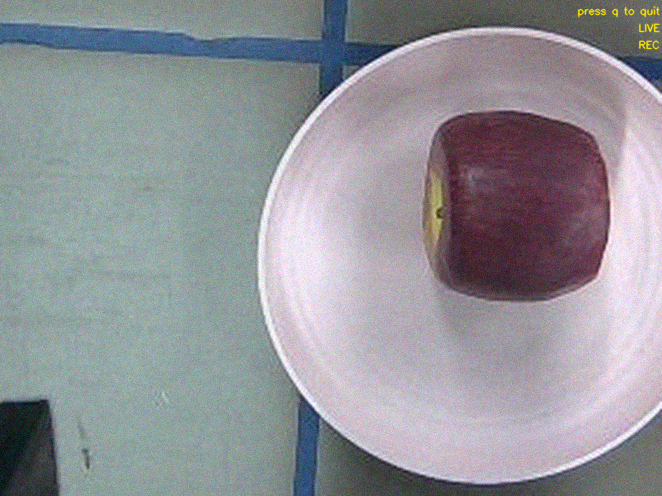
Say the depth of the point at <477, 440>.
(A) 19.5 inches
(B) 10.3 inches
(A)
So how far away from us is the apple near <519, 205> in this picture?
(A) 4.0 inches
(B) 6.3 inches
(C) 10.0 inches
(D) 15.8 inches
(D)
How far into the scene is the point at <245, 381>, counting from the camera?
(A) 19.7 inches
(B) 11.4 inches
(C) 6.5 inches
(A)
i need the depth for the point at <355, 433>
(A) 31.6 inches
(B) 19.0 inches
(B)
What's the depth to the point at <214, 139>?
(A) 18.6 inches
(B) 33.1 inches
(A)
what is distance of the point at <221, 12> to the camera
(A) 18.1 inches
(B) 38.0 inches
(A)
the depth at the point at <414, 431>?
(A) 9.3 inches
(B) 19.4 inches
(B)
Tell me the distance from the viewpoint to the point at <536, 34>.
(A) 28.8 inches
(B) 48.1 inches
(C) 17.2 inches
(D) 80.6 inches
(C)
